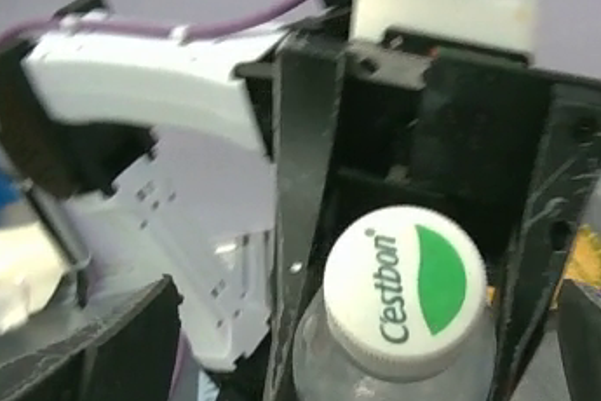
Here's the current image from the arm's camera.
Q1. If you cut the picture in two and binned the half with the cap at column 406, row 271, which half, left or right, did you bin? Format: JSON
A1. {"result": "right"}

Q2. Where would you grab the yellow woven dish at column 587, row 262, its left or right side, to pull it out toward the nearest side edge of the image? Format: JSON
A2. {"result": "right"}

